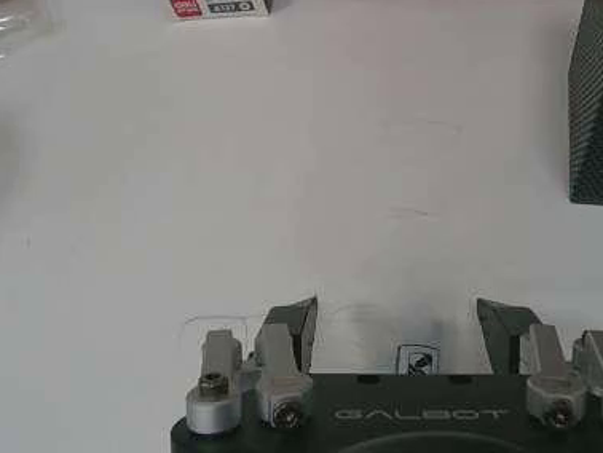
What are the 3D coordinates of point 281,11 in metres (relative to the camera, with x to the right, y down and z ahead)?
(-0.010, -0.115, 0.332)

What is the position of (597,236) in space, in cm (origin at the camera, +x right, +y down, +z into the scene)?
(11.8, 0.4, 24.0)

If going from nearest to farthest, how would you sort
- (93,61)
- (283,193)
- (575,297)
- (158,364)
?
(575,297), (158,364), (283,193), (93,61)

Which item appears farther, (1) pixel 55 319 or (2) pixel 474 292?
(1) pixel 55 319

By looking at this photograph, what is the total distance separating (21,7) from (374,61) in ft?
0.703

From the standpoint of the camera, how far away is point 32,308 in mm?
284

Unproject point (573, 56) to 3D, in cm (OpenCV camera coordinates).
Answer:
(12.0, -7.5, 26.1)

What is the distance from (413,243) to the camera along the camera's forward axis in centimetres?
25.7

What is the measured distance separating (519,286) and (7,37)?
12.16 inches

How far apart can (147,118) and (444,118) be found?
0.147 m

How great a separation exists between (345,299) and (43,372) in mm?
125

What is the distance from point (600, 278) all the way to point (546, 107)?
8.3 cm

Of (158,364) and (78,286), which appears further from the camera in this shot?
(78,286)

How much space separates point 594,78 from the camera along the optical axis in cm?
20.4

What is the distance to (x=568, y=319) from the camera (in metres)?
0.228

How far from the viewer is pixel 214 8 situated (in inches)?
13.05

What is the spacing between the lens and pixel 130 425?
0.251 m

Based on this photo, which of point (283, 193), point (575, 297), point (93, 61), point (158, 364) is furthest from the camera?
point (93, 61)

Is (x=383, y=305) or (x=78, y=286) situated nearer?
(x=383, y=305)

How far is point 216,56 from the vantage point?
0.327m

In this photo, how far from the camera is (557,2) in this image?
295mm

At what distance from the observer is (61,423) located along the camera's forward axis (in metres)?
0.258

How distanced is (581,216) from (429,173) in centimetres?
6.6
